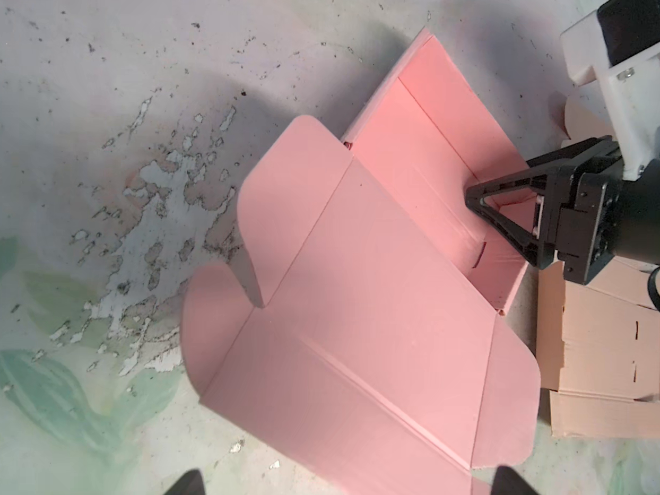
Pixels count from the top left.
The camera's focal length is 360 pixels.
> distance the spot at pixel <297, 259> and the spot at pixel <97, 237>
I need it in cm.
My estimate is 10.5 centimetres.
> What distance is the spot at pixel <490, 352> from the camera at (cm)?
Depth: 21.4 centimetres.
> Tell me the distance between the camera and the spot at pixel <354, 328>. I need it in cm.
It's 17.1 centimetres away.
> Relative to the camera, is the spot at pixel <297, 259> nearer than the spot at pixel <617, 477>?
yep
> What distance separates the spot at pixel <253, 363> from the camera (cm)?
It's roughly 14.2 centimetres from the lens.
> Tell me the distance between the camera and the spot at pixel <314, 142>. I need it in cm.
The camera is 18.3 centimetres from the spot at pixel <314, 142>.
